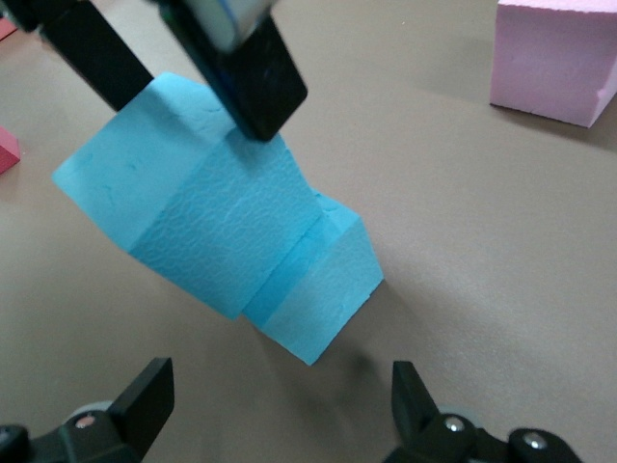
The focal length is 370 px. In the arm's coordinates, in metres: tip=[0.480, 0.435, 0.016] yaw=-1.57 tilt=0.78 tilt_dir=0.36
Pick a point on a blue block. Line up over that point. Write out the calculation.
Blue block: pixel (206, 204)
Where the gripper would land: (307, 382)
Gap right in the picture: about 0.008 m (measured in the arm's xy plane; from this camera angle, the point appears left of the landing spot)
Gap up in the picture: about 0.028 m
Picture right, in the arm's axes = (cos(yaw), sin(yaw)) = (cos(-1.57), sin(-1.57)) = (0.001, -1.000)
Picture up, in the arm's axes = (-sin(yaw), cos(yaw)) = (1.000, 0.001)
Move = gap right * picture right + gap up * picture up = 0.008 * (0.001, -1.000) + 0.028 * (1.000, 0.001) = (0.028, -0.008) m
Goal = tip + move = (0.480, 0.435) + (0.028, -0.008) = (0.508, 0.427) m
Distance to move = sqrt(0.028^2 + (-0.008)^2) = 0.029 m
Lined up before the move (within 0.02 m)? 0.029 >= 0.02, so no
